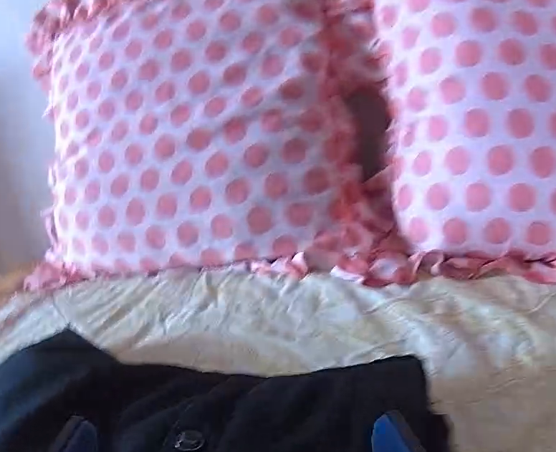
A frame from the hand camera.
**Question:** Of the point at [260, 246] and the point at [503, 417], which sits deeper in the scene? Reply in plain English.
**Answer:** Out of the point at [260, 246] and the point at [503, 417], the one further from the camera is the point at [260, 246].

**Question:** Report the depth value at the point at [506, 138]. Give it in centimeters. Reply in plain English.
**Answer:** Judging by eye, the point at [506, 138] is 37.8 centimetres from the camera.

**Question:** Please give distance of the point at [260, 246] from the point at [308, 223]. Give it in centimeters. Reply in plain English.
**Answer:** The Euclidean distance from the point at [260, 246] to the point at [308, 223] measures 5.8 centimetres.

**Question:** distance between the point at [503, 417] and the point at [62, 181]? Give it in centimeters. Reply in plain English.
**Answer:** Going straight from the point at [503, 417] to the point at [62, 181] covers 57.9 centimetres.

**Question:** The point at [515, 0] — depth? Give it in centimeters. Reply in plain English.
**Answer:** The scene depth at the point at [515, 0] is 36.1 centimetres.

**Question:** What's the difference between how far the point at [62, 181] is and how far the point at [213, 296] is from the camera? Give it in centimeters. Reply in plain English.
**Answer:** From the camera, the point at [62, 181] is more distant than the point at [213, 296] by 11.4 centimetres.

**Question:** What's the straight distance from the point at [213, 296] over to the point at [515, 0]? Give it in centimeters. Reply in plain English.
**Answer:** distance from the point at [213, 296] to the point at [515, 0] is roughly 44.8 centimetres

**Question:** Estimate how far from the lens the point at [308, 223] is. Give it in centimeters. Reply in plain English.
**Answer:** Relative to the camera, the point at [308, 223] sits at a depth of 47.6 centimetres.

